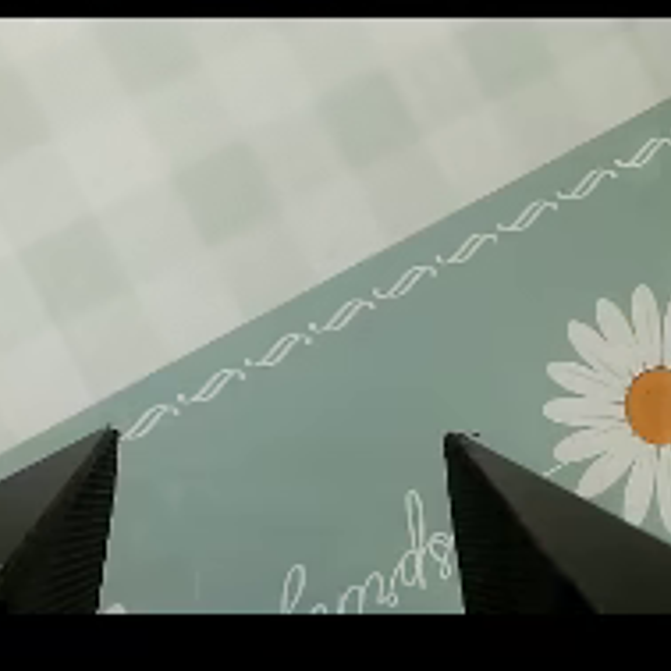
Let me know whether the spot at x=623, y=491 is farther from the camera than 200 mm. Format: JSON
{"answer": true}

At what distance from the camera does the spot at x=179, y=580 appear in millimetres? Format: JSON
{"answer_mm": 389}

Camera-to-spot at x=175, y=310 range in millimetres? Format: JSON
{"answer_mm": 396}

